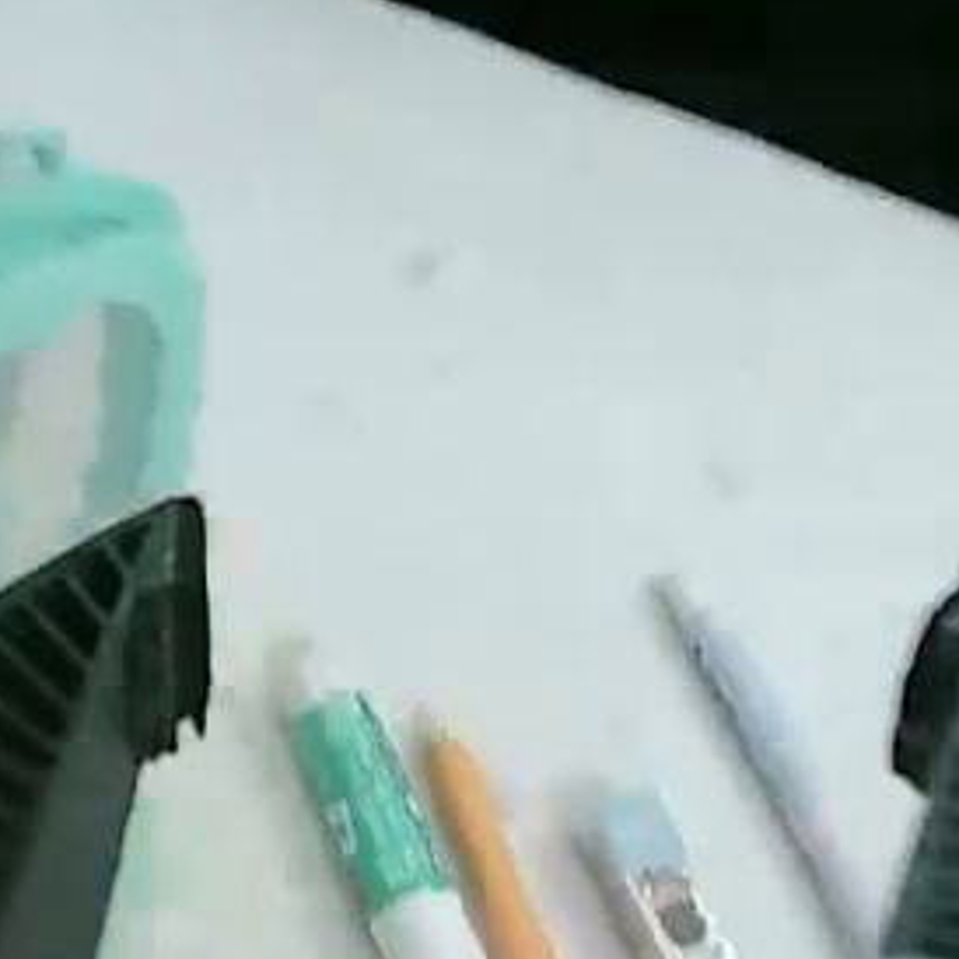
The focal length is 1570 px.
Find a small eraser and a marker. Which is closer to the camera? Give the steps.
Small eraser: at (638, 852), depth ≈ 35.2 cm
Marker: at (733, 680), depth ≈ 39.2 cm
Compare the depths: 35.2 < 39.2
Closer to the camera: small eraser
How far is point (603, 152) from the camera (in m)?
0.502
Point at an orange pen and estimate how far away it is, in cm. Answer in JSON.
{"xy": [516, 939], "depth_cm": 33.9}
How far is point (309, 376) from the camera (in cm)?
43.2
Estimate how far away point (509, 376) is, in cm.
44.3
